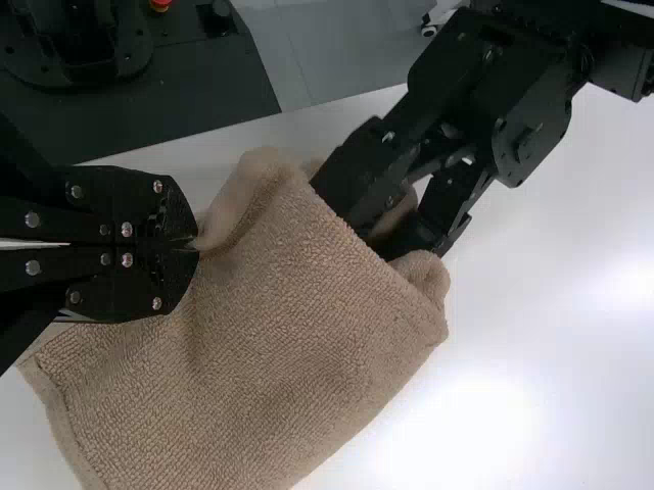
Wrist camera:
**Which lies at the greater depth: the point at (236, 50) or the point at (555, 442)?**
The point at (236, 50)

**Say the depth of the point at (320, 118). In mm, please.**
304 mm

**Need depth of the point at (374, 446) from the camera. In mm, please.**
302 mm

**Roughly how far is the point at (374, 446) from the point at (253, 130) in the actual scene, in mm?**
250 mm

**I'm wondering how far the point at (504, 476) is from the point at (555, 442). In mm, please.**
71 mm

